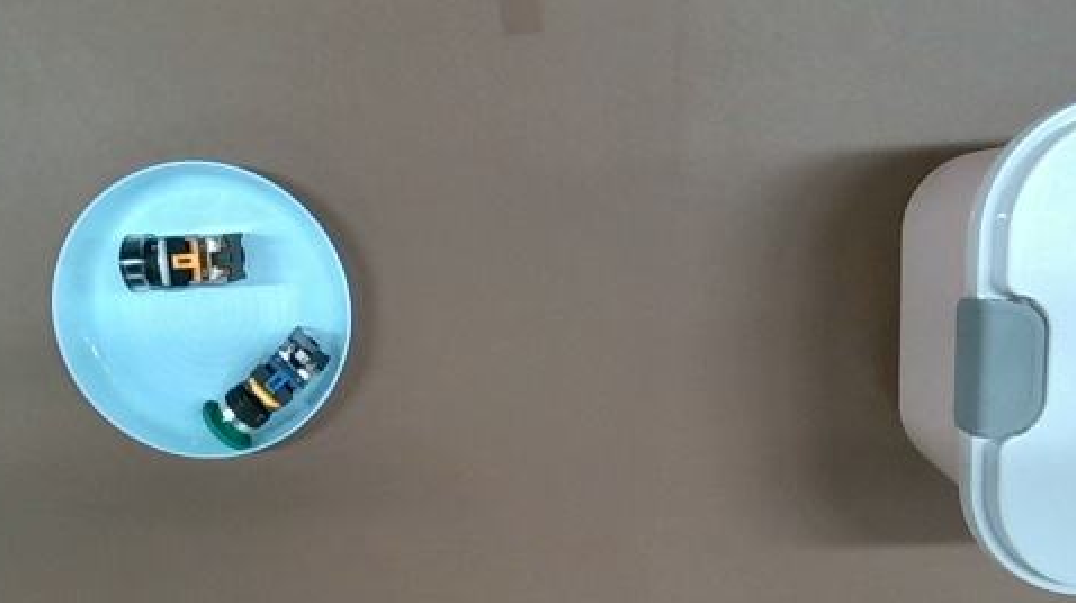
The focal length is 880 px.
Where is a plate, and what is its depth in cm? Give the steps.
Position in the image: (145, 354)
Opposite edges: (52, 310), (350, 310)
Apparent size = 350 - 52 = 298 px
Actual size: about 18.5 cm
Depth = focal length * actual size / apparent size = 880 * 18.5 / 298 = 54.6 cm
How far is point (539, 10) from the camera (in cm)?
51.9
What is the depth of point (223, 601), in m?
0.586
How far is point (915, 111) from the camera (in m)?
0.524
